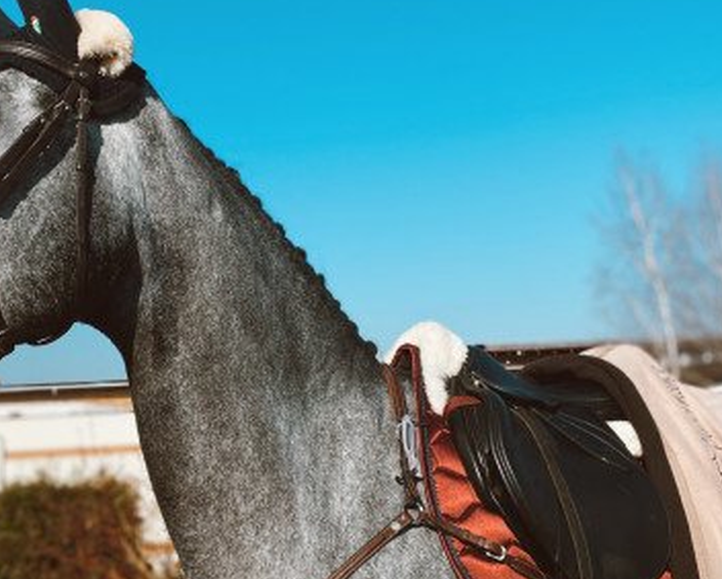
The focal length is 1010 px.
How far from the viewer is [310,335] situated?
2.23 meters

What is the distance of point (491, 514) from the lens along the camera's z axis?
2173 mm

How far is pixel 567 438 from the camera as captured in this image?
95.3 inches

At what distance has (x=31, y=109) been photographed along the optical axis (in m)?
2.01

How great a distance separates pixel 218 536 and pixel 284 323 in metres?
0.47

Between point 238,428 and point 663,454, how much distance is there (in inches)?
41.3

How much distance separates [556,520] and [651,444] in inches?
17.9

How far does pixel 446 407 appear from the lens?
2.30 metres

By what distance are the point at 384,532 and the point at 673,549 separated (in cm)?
70

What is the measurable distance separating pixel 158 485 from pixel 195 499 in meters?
0.09

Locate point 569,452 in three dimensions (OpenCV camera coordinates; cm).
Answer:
(48, 38, 238)

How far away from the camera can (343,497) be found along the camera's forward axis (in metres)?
2.13

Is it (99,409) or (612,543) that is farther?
(99,409)

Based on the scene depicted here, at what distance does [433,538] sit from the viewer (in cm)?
210

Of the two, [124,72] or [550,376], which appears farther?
[550,376]

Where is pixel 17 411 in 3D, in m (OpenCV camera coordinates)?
(-4.42, 1.57, 12.61)

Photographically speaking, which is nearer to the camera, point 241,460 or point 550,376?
point 241,460

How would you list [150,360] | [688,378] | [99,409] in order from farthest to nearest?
1. [688,378]
2. [99,409]
3. [150,360]

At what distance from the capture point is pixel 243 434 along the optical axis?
6.84 feet

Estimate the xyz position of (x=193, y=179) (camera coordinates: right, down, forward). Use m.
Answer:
(-0.36, -0.24, 2.14)

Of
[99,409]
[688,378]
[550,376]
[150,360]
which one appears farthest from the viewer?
[688,378]

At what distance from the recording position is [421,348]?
237 cm

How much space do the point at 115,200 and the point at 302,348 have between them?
20.4 inches
